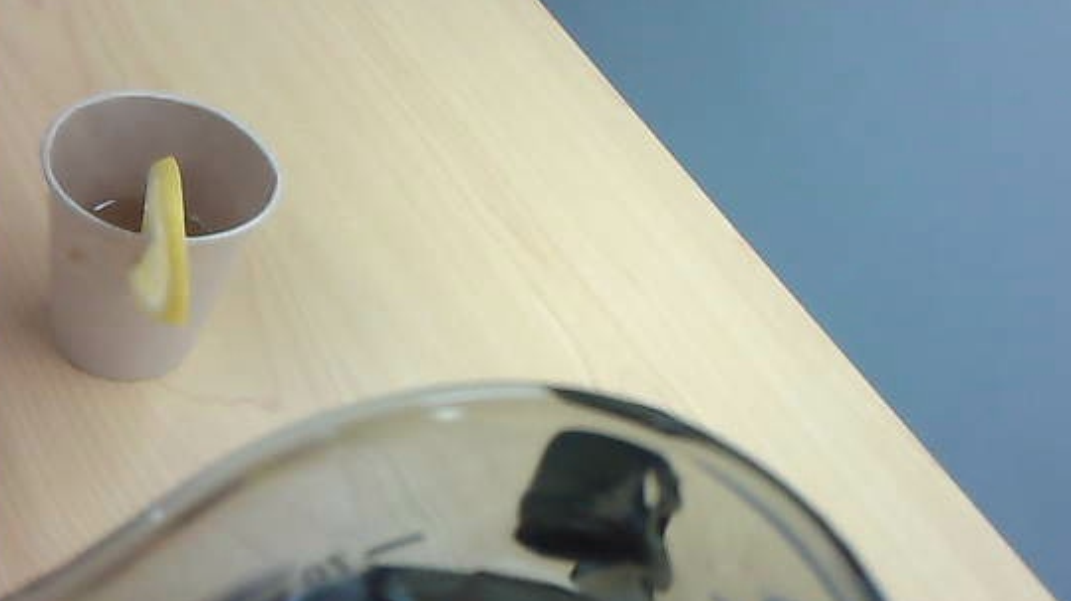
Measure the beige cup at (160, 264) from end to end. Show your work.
Physical size: about 10.8 cm
Endpoints: (160, 94), (160, 373)
Size in pixels = 373 - 94 = 279 px
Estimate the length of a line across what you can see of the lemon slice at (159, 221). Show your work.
Physical size: about 5.0 cm
Endpoints: (159, 159), (159, 318)
Size in pixels = 318 - 159 = 159 px
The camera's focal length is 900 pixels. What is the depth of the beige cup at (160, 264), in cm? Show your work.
Depth = focal length * physical size / size in pixels = 900 * 10.8 / 279 = 34.8 cm
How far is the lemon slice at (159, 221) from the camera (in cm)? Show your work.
Depth = focal length * physical size / size in pixels = 900 * 5.0 / 159 = 28.3 cm
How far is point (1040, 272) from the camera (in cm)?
151.8
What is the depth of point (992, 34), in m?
1.447
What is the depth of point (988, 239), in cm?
155.1
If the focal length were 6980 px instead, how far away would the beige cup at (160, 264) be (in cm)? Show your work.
Depth = focal length * physical size / size in pixels = 6980 * 10.8 / 279 = 270.2 cm
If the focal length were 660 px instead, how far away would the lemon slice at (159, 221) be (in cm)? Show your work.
Depth = focal length * physical size / size in pixels = 660 * 5.0 / 159 = 20.8 cm
